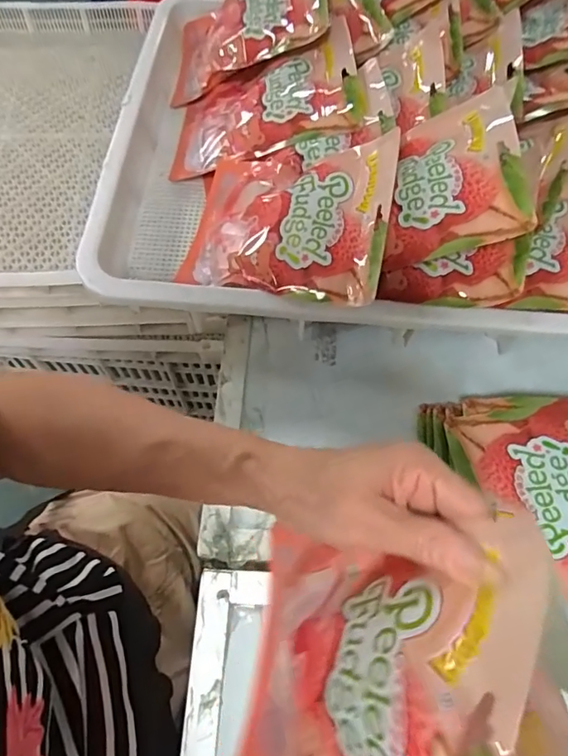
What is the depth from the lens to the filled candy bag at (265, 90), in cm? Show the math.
Edge pixels: (170, 178), (344, 19)
Real size across the line of sight: about 26.1 cm
Size in pixels = sqrt((344 - 170)^2 + (178 - 19)^2) = 236 px
Focal length: about 490 px
Depth = focal length * real size / size in pixels = 490 * 26.1 / 236 = 54.2 cm
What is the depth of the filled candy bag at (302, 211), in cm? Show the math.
Edge pixels: (177, 280), (398, 128)
Real size across the line of sight: about 24.9 cm
Size in pixels = sqrt((398 - 177)^2 + (280 - 128)^2) = 268 px
Depth = focal length * real size / size in pixels = 490 * 24.9 / 268 = 45.5 cm
